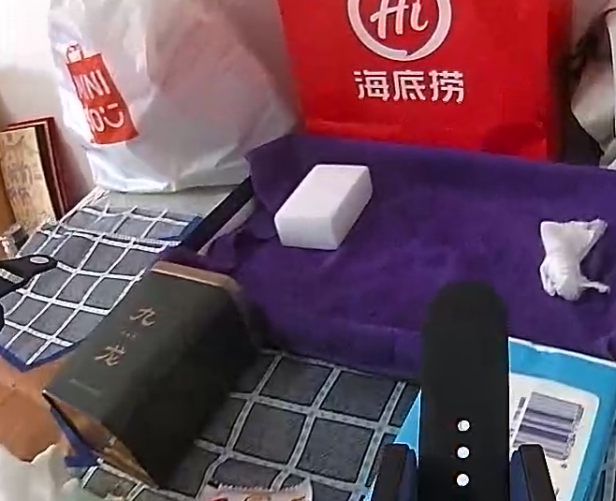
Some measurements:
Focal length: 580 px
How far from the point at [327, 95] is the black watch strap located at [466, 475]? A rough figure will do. approx. 44 cm
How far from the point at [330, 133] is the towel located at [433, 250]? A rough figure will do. approx. 18 cm
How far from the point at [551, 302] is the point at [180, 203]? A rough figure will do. approx. 37 cm
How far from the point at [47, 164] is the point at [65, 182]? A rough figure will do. approx. 5 cm
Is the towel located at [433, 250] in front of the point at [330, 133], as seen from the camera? yes
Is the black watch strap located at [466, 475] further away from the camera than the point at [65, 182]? no
